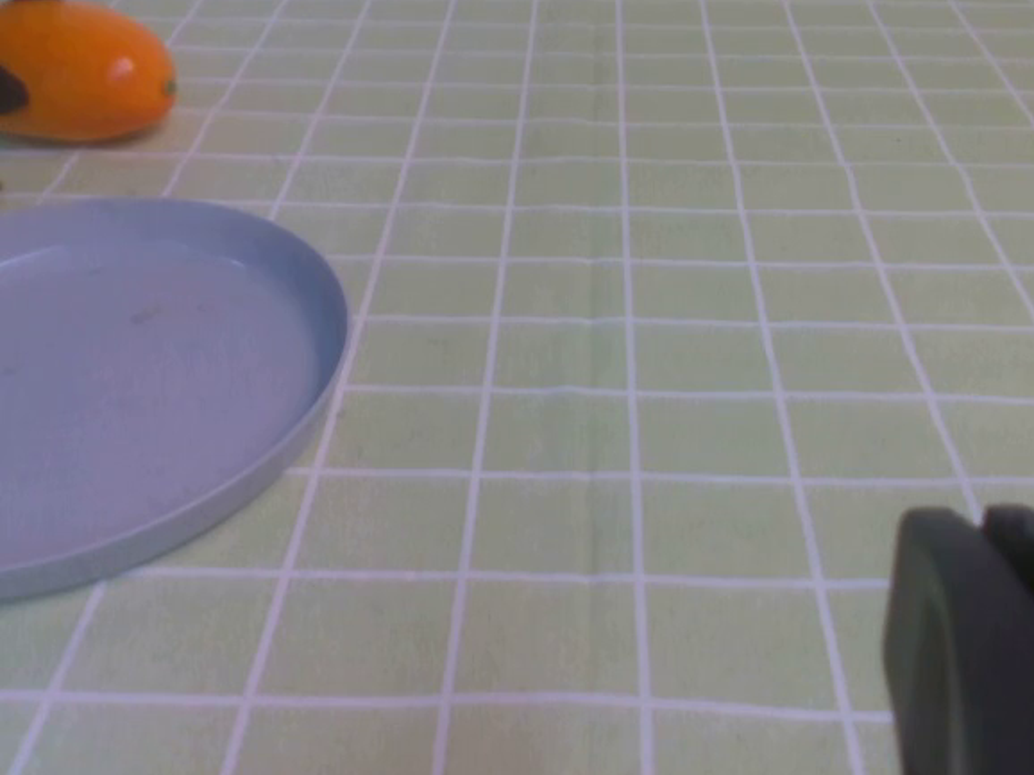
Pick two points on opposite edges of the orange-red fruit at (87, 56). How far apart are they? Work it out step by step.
Actual size ≈ 6.2 cm
Endpoints: (87, 2), (87, 140)
Size in pixels = 140 - 2 = 138 px
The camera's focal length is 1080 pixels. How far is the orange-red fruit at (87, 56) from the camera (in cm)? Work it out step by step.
Depth = focal length · actual size / size in pixels = 1080 · 6.2 / 138 = 48.5 cm
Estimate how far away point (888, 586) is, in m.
0.323
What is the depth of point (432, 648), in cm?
30.1
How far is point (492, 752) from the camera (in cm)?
27.5
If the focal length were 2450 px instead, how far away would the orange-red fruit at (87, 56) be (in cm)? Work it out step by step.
Depth = focal length · actual size / size in pixels = 2450 · 6.2 / 138 = 110.1 cm
